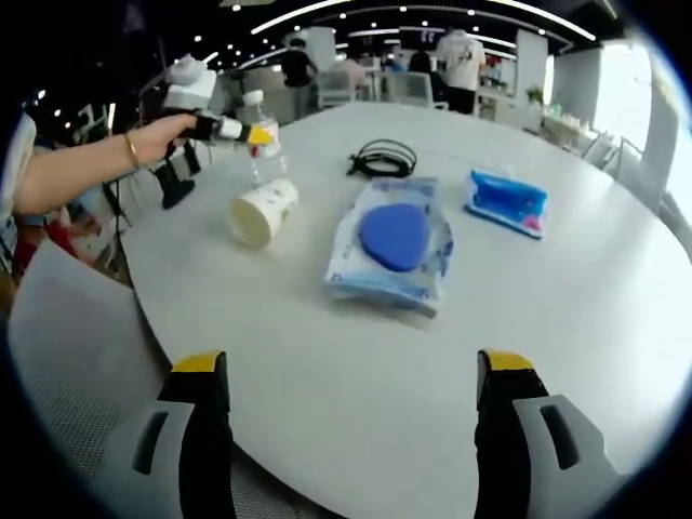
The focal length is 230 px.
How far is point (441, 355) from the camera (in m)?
0.17
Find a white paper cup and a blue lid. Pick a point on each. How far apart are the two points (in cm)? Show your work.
White paper cup: pixel (261, 211), depth ≈ 23.0 cm
Blue lid: pixel (395, 235), depth ≈ 24.9 cm
Gap across the image ≈ 14.7 cm
Depth gap = 24.9 - 23.0 = 1.9 cm
Total distance = sqrt(gap across the image^2 + depth gap^2) = sqrt(14.7^2 + 1.9^2) = 14.8 cm
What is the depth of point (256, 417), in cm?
13.7
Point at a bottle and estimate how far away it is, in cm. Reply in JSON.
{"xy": [267, 159], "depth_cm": 33.7}
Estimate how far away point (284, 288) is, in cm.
22.5
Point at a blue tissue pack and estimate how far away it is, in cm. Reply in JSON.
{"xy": [513, 204], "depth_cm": 27.1}
